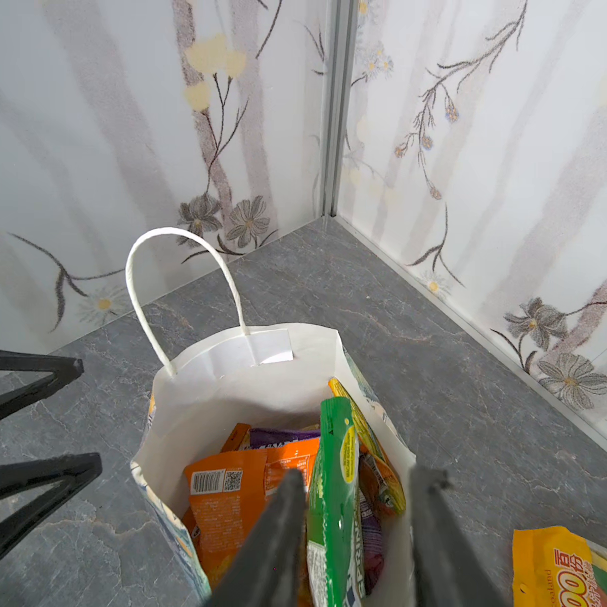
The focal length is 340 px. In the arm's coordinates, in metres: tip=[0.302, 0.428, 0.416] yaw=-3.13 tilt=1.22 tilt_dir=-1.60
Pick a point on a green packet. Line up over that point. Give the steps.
Green packet: at (333, 523)
Where the gripper would land: (311, 596)
Gap right in the image ≈ 0.003 m
Gap up in the image ≈ 0.013 m
Image right, in the arm's axes = (cos(yaw), sin(yaw)) = (cos(-3.13), sin(-3.13)) = (-1.000, -0.012)
Image up, in the arm's axes = (-sin(yaw), cos(yaw)) = (0.012, -1.000)
Move = gap right × image right + gap up × image up = 0.003 × (-1.000, -0.012) + 0.013 × (0.012, -1.000) = (-0.003, -0.013) m
Goal = tip + move = (0.302, 0.428) + (-0.003, -0.013) = (0.299, 0.415) m
Length of the move = √((-0.003)² + (-0.013)²) = 0.013 m
Lined up before moving (within 0.02 m)? 0.013 < 0.02, so yes
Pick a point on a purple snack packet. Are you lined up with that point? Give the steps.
Purple snack packet: at (265, 437)
Where the gripper would land: (311, 596)
Gap right in the image ≈ -0.059 m
Gap up in the image ≈ 0.113 m
Image right, in the arm's axes = (cos(yaw), sin(yaw)) = (cos(-3.13), sin(-3.13)) = (-1.000, -0.012)
Image up, in the arm's axes = (-sin(yaw), cos(yaw)) = (0.012, -1.000)
Move = gap right × image right + gap up × image up = -0.059 × (-1.000, -0.012) + 0.113 × (0.012, -1.000) = (0.060, -0.112) m
Goal = tip + move = (0.302, 0.428) + (0.060, -0.112) = (0.362, 0.316) m
Length of the move = √(0.060² + (-0.112)²) = 0.127 m
Lined up (within 0.02 m)? 0.127 ≥ 0.02, so no
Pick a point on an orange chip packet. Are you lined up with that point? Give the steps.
Orange chip packet: at (569, 572)
Where the gripper would land: (311, 596)
Gap right in the image ≈ 0.278 m
Gap up in the image ≈ 0.014 m
Image right, in the arm's axes = (cos(yaw), sin(yaw)) = (cos(-3.13), sin(-3.13)) = (-1.000, -0.012)
Image up, in the arm's axes = (-sin(yaw), cos(yaw)) = (0.012, -1.000)
Move = gap right × image right + gap up × image up = 0.278 × (-1.000, -0.012) + 0.014 × (0.012, -1.000) = (-0.278, -0.017) m
Goal = tip + move = (0.302, 0.428) + (-0.278, -0.017) = (0.024, 0.411) m
Length of the move = √((-0.278)² + (-0.017)²) = 0.279 m
Lined up (within 0.02 m)? 0.279 ≥ 0.02, so no
